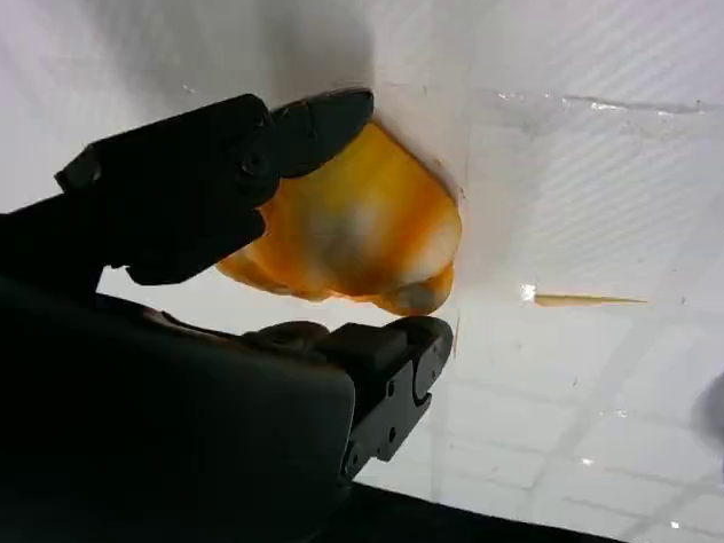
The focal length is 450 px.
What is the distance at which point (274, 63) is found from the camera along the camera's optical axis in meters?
0.15

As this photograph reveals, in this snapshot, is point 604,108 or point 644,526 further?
point 644,526

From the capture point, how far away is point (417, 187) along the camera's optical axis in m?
0.15

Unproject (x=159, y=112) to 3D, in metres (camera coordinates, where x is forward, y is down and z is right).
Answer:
(0.183, -0.065, -0.083)

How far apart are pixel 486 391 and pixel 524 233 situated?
0.421 ft

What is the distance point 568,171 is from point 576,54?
38 mm

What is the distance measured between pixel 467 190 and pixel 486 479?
0.978 feet

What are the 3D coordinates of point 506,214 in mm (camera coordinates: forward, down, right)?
(168, -21, 54)

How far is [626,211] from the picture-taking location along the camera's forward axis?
152mm

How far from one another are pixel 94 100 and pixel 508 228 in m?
0.18

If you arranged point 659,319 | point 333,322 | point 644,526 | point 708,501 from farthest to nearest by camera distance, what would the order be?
point 644,526
point 708,501
point 333,322
point 659,319

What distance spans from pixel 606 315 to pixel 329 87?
147 mm

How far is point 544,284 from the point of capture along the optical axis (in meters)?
0.19

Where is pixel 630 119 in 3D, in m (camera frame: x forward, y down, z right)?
(0.131, -0.045, 0.079)

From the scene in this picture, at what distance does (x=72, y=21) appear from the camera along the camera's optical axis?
165 millimetres

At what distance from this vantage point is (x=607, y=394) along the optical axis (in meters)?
0.23

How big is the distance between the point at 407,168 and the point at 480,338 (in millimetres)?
118

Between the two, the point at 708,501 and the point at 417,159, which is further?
the point at 708,501

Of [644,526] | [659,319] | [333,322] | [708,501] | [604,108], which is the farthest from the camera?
[644,526]

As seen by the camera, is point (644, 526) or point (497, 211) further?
point (644, 526)

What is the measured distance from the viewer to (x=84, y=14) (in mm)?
161

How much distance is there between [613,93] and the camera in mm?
127

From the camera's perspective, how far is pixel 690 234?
0.15 meters
